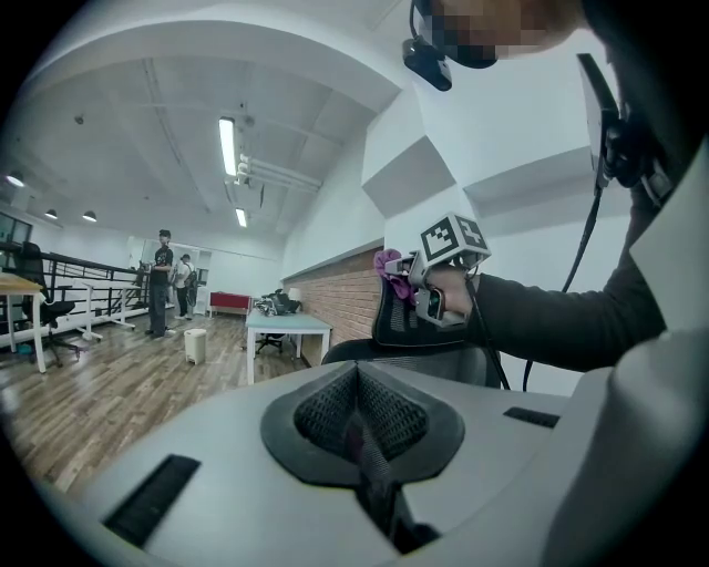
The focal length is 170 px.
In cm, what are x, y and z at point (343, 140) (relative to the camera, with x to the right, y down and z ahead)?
(-15.0, -188.6, 183.2)

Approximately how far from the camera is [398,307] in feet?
1.09

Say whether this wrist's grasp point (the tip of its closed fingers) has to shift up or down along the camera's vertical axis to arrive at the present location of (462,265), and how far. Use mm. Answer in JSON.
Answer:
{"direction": "up", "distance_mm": 78}

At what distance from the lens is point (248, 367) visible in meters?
1.26

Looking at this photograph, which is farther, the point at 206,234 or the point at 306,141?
the point at 206,234

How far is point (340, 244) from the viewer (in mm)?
1429

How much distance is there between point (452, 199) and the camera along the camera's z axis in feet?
1.69

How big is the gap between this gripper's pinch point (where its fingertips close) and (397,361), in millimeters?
256

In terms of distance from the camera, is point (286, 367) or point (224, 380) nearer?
point (224, 380)

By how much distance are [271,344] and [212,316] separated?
10.043 feet

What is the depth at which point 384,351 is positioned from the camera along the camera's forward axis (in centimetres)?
32.0

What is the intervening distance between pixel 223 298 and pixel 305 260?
136.77 inches

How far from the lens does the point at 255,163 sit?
189.4 centimetres

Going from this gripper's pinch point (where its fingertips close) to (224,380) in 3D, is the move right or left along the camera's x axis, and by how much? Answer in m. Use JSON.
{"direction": "left", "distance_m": 1.503}

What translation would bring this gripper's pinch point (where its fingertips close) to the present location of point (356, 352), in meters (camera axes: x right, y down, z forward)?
(-0.006, 0.080, 0.189)

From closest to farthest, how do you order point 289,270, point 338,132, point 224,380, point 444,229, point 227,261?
point 444,229 < point 224,380 < point 338,132 < point 289,270 < point 227,261

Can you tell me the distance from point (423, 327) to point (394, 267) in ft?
0.51

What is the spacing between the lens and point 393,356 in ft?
1.07

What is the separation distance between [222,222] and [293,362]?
4410 mm

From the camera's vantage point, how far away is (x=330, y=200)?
73.27 inches

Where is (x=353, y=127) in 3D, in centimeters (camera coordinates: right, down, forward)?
(-1.7, -190.0, 163.3)

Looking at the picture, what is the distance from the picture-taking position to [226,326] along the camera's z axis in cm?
364.0

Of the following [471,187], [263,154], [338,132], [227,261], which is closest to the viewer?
[471,187]

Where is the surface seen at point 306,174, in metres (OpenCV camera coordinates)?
(-0.826, -1.816, 2.487)

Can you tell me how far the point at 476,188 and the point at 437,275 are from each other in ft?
1.68

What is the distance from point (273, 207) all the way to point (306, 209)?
1.18 metres

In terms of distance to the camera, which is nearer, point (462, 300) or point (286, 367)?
point (462, 300)
